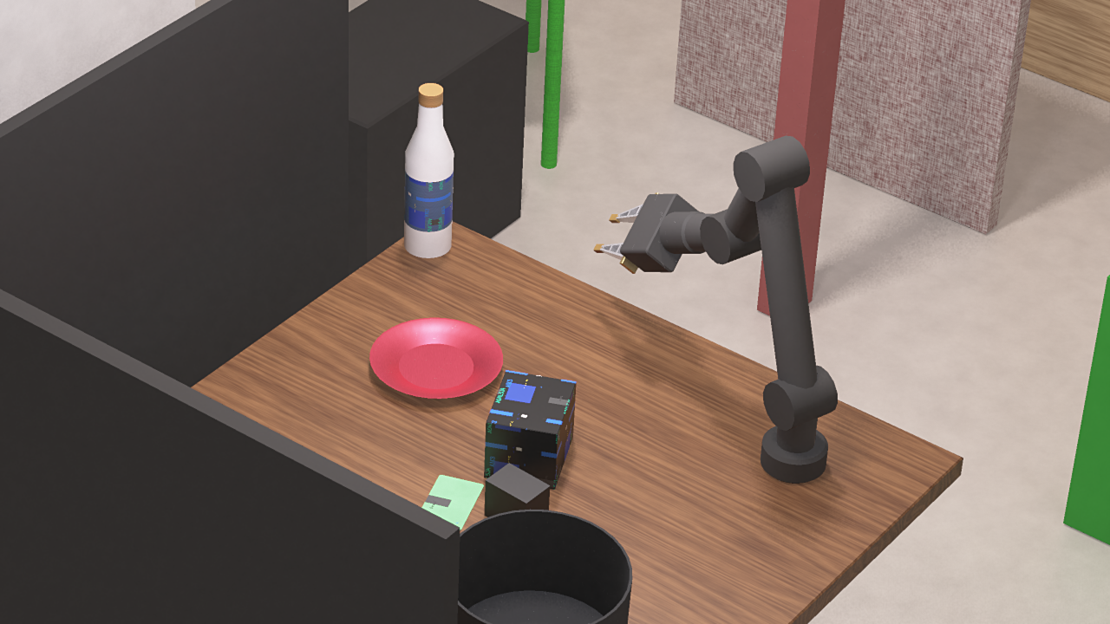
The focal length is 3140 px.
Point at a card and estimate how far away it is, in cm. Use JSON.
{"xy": [453, 499], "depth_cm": 356.6}
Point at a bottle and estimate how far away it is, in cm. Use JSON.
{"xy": [428, 180], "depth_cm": 387.5}
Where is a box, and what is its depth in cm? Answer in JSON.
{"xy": [531, 425], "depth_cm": 354.9}
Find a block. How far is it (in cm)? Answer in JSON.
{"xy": [514, 491], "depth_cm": 350.2}
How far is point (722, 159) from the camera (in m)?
5.474
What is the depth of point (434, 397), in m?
3.689
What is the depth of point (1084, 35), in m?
5.638
